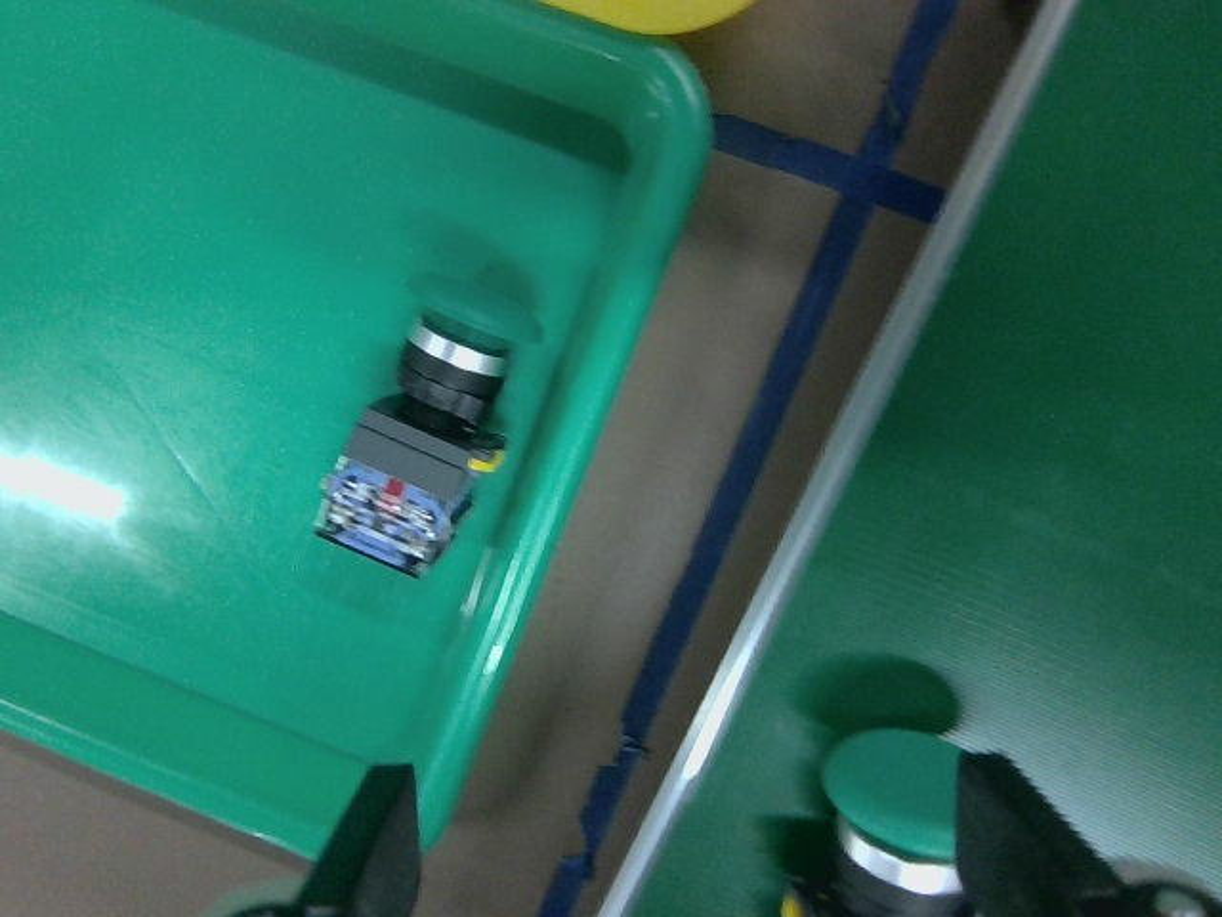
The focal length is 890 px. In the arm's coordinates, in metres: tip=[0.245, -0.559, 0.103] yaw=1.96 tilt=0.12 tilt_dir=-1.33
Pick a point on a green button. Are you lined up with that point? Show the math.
Green button: pixel (888, 778)
Going straight down, the gripper lands at: (698, 616)
Offset right in the picture ~ 0.044 m
Offset up in the picture ~ -0.018 m
Picture right, in the arm's axes = (cos(yaw), sin(yaw)) = (cos(1.96), sin(1.96)) = (-0.379, 0.925)
Picture up, in the arm's axes = (-sin(yaw), cos(yaw)) = (-0.925, -0.379)
Move = offset right * picture right + offset up * picture up = 0.044 * (-0.379, 0.925) + (-0.018) * (-0.925, -0.379) = (0.000, 0.048) m
Target = tip + move = (0.245, -0.559) + (0.000, 0.048) = (0.245, -0.511) m
Distance to move = sqrt(0.000**2 + 0.048**2) = 0.048 m
Lined up (within 0.02 m)? 0.048 >= 0.02, so no
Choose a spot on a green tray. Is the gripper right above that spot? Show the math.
Green tray: pixel (235, 180)
Going straight down, the gripper lands at: (698, 616)
Offset right in the picture ~ -0.132 m
Offset up in the picture ~ 0.133 m
Picture right, in the arm's axes = (cos(yaw), sin(yaw)) = (cos(1.96), sin(1.96)) = (-0.379, 0.925)
Picture up, in the arm's axes = (-sin(yaw), cos(yaw)) = (-0.925, -0.379)
Move = offset right * picture right + offset up * picture up = -0.132 * (-0.379, 0.925) + 0.133 * (-0.925, -0.379) = (-0.073, -0.173) m
Target = tip + move = (0.245, -0.559) + (-0.073, -0.173) = (0.172, -0.732) m
Distance to move = sqrt((-0.073)**2 + (-0.173)**2) = 0.188 m
Lined up (within 0.02 m)? 0.188 >= 0.02, so no
